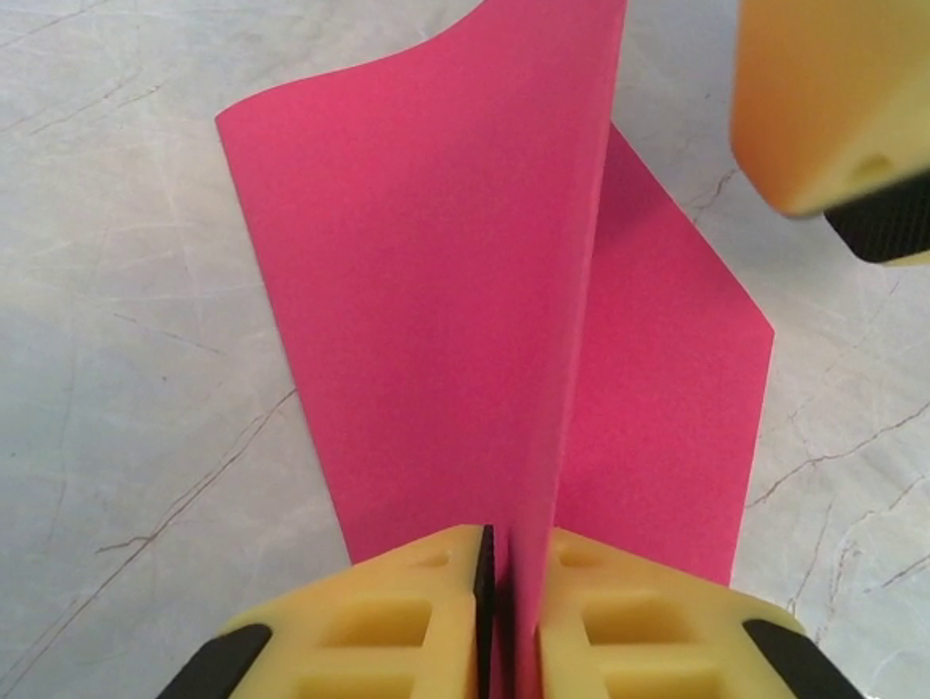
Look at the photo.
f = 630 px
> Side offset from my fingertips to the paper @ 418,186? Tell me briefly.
For the paper @ 418,186: 1.9 cm to the left.
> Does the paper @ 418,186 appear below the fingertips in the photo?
No.
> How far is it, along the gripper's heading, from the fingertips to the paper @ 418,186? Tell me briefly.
Approx. 7.4 cm.
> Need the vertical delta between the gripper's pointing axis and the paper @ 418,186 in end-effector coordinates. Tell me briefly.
Roughly 3.8 cm up.
